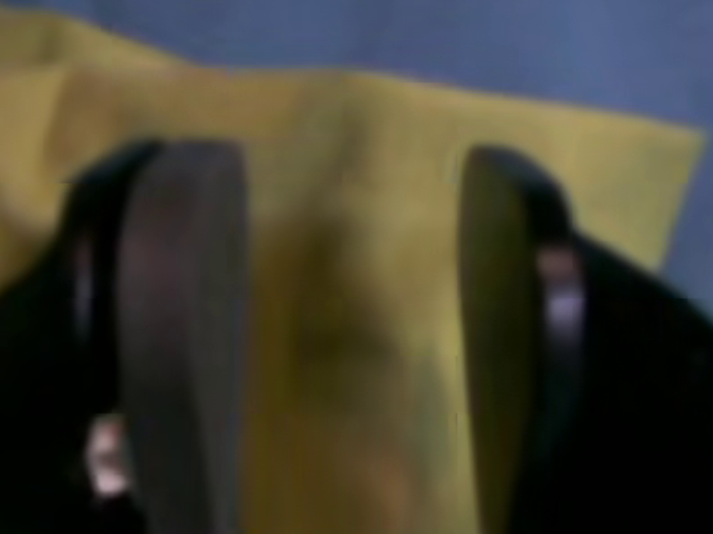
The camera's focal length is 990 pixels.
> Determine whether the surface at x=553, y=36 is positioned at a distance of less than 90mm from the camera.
no
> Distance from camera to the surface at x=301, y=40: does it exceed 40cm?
no
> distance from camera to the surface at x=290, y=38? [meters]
0.20m
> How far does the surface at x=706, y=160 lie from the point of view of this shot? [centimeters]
17cm
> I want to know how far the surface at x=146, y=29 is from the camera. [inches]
8in
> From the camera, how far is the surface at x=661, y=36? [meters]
0.18m
